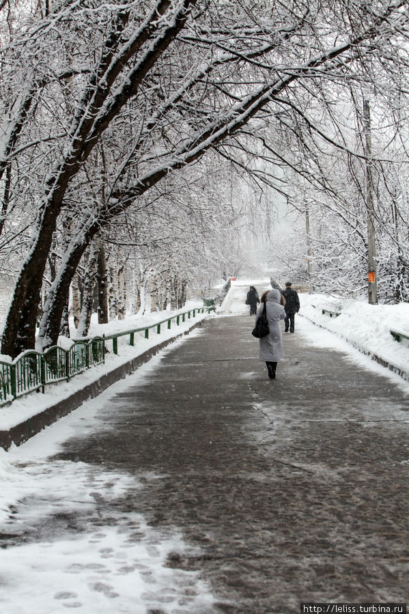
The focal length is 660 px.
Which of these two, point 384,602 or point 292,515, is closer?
point 384,602

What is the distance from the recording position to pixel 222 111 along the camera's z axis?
1105cm

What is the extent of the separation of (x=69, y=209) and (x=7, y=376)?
4981 mm

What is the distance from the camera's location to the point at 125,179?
12547 millimetres

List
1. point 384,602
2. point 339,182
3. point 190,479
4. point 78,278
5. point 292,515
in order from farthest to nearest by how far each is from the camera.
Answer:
point 78,278, point 339,182, point 190,479, point 292,515, point 384,602

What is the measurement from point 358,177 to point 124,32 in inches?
180

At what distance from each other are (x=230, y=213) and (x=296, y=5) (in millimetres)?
8905

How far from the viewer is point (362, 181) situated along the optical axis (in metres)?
11.7

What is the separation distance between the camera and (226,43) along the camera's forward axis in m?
9.84

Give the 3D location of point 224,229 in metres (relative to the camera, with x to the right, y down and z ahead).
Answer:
(0.77, -3.02, 25.55)

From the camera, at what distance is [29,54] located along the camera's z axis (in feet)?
27.6

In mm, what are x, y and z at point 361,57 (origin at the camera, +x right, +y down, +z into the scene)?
(1978, -3140, 8289)

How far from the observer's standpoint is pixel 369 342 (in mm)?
17641

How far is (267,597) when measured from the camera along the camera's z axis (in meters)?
3.66

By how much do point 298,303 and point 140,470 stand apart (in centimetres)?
1889

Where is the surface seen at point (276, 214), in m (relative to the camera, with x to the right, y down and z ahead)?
(1.47, -1.90, 13.48)

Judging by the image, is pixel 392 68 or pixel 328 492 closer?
pixel 328 492

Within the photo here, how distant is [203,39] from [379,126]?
289 centimetres

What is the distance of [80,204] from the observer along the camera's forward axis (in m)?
12.0

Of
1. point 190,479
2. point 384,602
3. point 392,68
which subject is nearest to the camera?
point 384,602

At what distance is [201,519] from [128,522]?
1.82 feet

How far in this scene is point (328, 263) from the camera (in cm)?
3753

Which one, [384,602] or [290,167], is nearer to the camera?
[384,602]
